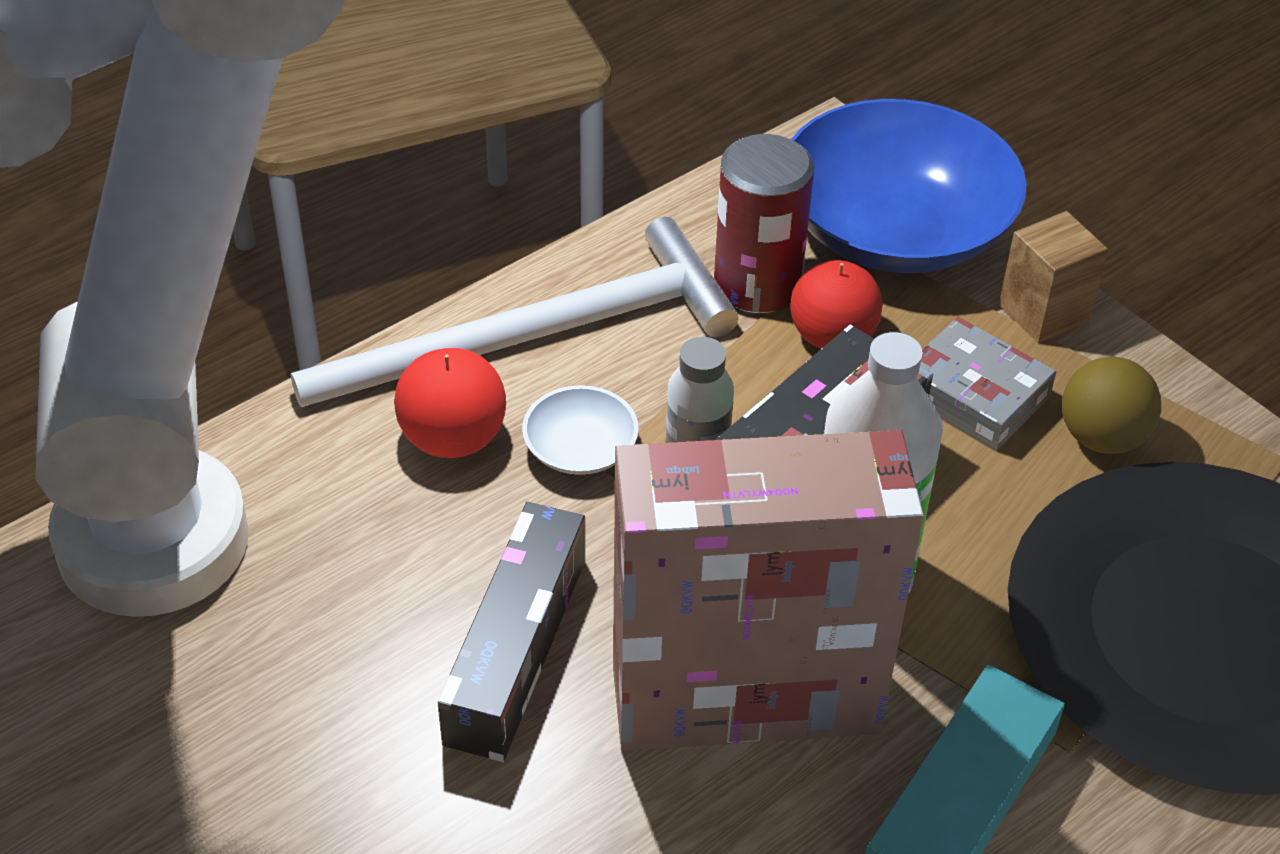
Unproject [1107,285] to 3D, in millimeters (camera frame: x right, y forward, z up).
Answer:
(657, 2707, 199)

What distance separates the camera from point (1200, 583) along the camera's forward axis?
4.122ft

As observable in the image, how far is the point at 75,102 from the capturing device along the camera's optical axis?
2.95 metres

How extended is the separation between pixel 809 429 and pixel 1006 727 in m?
0.23

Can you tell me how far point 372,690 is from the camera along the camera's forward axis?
119.6 centimetres

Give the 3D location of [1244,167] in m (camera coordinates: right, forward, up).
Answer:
(0.906, 2.887, 0.389)

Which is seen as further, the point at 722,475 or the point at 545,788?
the point at 545,788

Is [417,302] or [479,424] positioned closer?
[479,424]

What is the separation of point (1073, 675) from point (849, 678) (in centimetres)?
15.9

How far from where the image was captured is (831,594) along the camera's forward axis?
1071mm

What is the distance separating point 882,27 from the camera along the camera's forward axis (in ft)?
10.21

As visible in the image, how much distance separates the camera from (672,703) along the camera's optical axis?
113.5 cm

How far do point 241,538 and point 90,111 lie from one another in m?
1.86

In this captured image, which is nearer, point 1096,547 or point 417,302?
point 1096,547

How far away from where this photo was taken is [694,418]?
49.76 inches

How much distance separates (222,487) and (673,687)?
0.34 m

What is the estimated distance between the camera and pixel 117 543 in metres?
1.22
